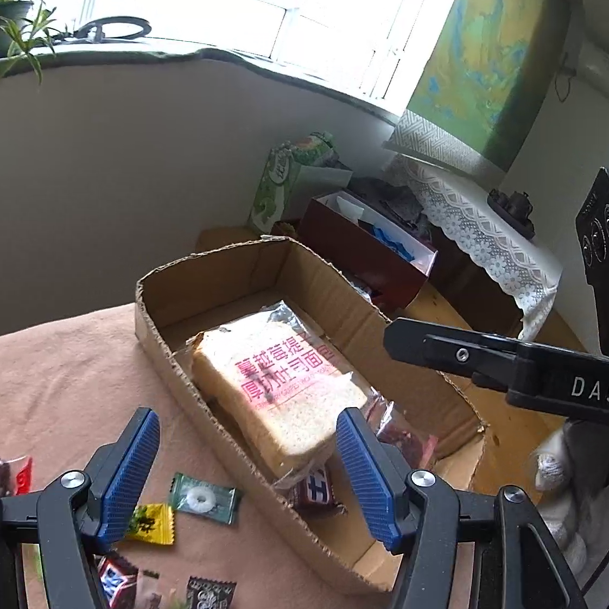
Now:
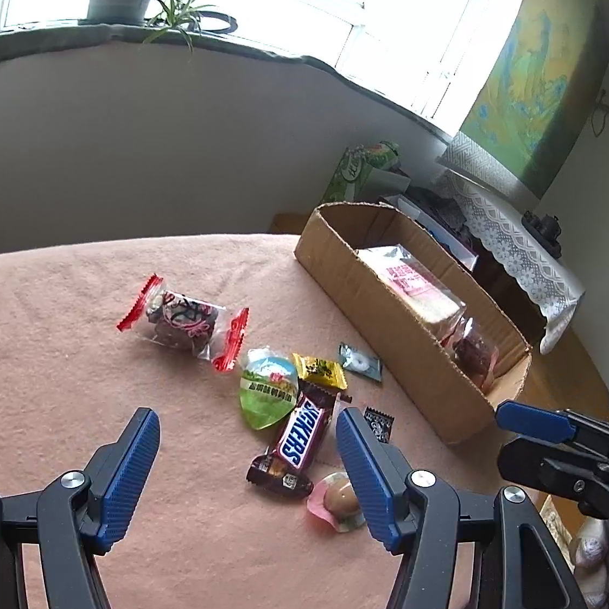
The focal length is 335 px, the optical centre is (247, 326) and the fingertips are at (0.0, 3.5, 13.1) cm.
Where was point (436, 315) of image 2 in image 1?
[314, 431]
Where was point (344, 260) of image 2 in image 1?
[165, 365]
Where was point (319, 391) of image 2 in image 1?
[124, 557]
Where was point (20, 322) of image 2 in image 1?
out of view
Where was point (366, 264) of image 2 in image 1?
[208, 360]
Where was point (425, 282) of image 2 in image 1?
[312, 367]
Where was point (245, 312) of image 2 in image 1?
[29, 462]
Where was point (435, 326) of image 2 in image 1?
[303, 458]
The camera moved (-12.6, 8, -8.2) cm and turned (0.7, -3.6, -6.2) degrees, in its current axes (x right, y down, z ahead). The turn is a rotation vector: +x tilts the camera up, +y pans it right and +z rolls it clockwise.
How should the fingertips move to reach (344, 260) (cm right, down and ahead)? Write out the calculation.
Match in image 1: (165, 365)
Lens distortion: small
Without the rotation = (165, 365) rotated by (-0.7, 3.6, 6.2) degrees = (183, 361)
Parallax in x = 183 − 344 = -161 px
Pixels from centre = 183 − 247 = -64 px
Depth = (focal length × move right − pixels from centre × move ahead) ÷ parallax = (335 × (-12.6) − (-64) × (-8.2)) ÷ (-161) = (-4221 − 524.8) ÷ (-161) = -4745.8 ÷ (-161) = 29.5 cm
Right of the camera ≈ 8.9 cm
Down from the camera ≈ -6.1 cm
Offset = (right, down, depth) − fingertips = (8.9, -6.1, 29.5) − (0.0, 3.5, 13.1) = (8.9, -9.6, 16.4) cm
Is that point where the fingertips would close? no
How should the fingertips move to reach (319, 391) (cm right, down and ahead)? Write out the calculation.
Match in image 1: (124, 557)
Lens distortion: too large to triangulate
Depth by eye ≈ 22.7 cm
Right of the camera ≈ 5.0 cm
Down from the camera ≈ 4.6 cm
Offset = (right, down, depth) − fingertips = (5.0, 4.6, 22.7) − (0.0, 3.5, 13.1) = (5.0, 1.1, 9.6) cm
Is that point where the fingertips would close? no
